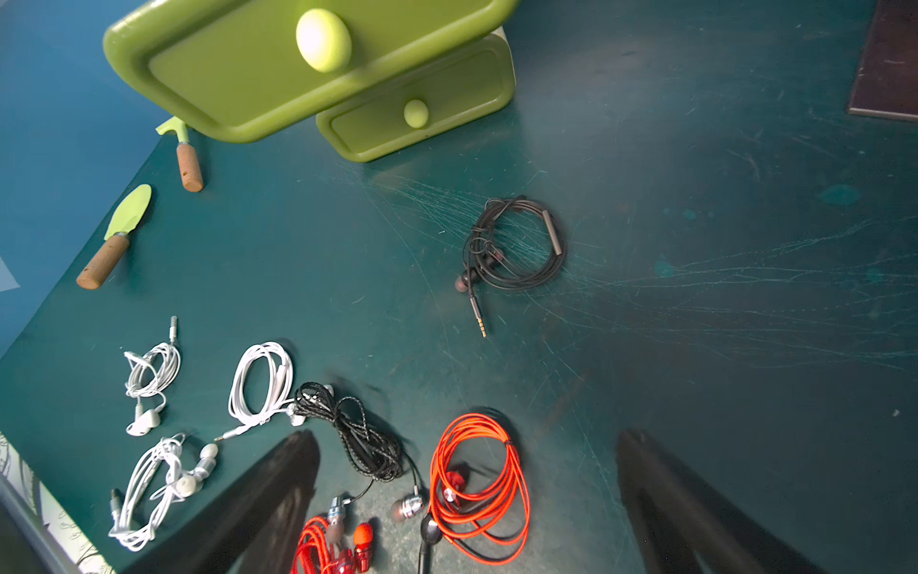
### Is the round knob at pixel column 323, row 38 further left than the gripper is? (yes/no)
Yes.

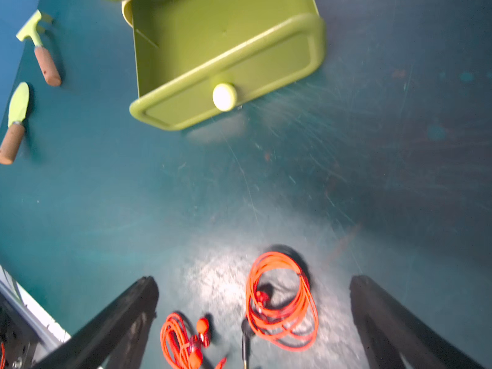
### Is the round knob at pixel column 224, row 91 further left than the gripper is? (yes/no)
Yes.

